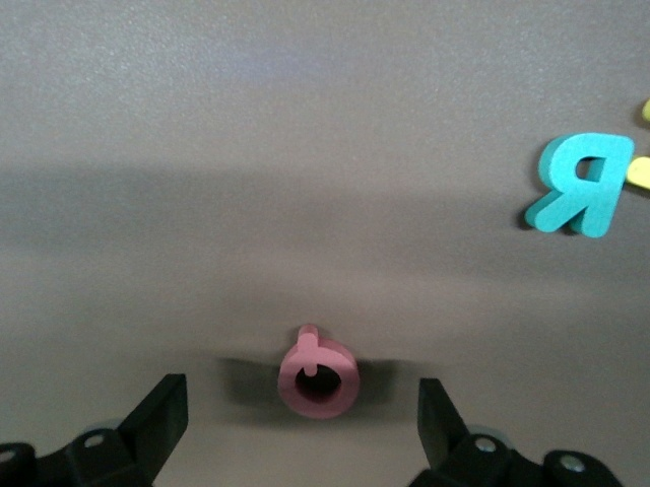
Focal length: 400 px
How far left or right should I steer the arm to line up with the blue letter? I need it in centimeters. Leave out the unit. Count right as positive.

+9.5

How far is the blue letter from the tool's pointing line, up or down, in the wrist camera image? I need it in centimeters. Leave out the unit. Use signs: + is up.

+8.0

